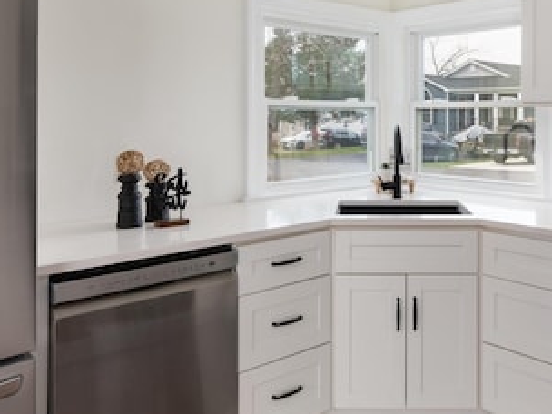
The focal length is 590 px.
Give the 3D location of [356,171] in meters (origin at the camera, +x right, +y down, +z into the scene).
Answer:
(0.50, -0.22, 3.60)

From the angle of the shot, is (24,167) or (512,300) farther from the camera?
(512,300)

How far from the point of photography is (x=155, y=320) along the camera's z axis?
6.70ft

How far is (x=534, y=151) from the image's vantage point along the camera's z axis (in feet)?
9.53

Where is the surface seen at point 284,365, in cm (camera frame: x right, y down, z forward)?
(5, 60, 243)

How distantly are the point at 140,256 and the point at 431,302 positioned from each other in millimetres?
1173

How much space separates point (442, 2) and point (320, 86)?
2.80 feet

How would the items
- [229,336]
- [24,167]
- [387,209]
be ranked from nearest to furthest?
[24,167], [229,336], [387,209]

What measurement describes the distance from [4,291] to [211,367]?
0.77 meters

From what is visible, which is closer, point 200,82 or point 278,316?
point 278,316

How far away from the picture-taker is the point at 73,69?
8.07 ft

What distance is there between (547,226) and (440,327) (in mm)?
614

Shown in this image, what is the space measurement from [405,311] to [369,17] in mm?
1800

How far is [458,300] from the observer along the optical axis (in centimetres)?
243

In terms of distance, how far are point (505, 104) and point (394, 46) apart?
0.83m

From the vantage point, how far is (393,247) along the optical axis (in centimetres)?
245

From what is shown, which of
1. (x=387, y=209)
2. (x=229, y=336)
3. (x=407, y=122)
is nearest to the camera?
(x=229, y=336)

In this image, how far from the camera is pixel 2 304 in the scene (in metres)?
1.70

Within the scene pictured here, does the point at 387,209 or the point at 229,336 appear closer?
the point at 229,336

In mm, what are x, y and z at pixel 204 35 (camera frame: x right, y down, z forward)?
(-334, -820, 2819)

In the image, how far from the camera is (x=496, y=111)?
3.10m

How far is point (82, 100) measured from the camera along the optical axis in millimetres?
2503

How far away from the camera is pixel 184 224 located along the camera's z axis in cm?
241
